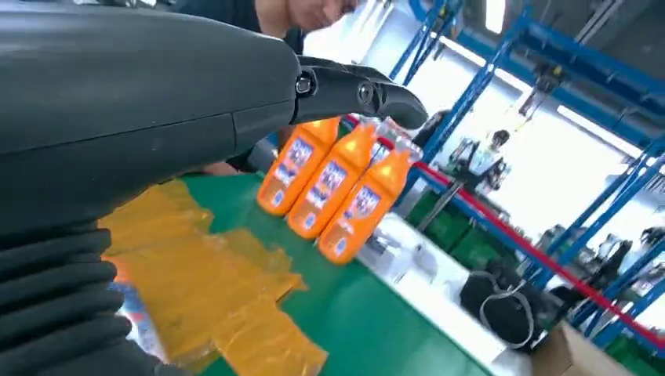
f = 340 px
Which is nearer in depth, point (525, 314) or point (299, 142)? point (299, 142)
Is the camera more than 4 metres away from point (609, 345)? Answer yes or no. no
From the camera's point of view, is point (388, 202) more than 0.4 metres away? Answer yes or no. yes
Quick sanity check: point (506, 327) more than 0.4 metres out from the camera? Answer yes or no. yes
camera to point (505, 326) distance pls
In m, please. 0.88
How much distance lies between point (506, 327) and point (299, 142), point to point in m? 0.72
